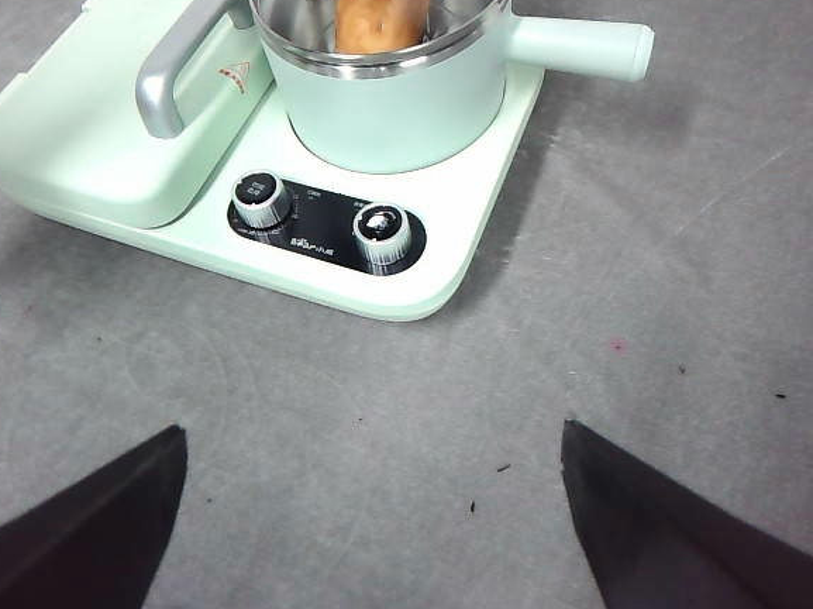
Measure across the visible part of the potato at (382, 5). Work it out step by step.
True size ≈ 6.1 cm
Edge pixels: (336, 5), (429, 5)
Size in the image = 429 − 336 = 93 px
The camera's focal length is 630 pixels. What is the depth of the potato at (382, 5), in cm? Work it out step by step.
Distance = focal length × true size ÷ size in the image = 630 × 6.1 ÷ 93 = 41.3 cm
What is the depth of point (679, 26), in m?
0.525
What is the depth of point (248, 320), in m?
0.440
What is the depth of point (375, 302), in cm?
37.2
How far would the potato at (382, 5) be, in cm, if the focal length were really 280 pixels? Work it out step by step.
Distance = focal length × true size ÷ size in the image = 280 × 6.1 ÷ 93 = 18.4 cm
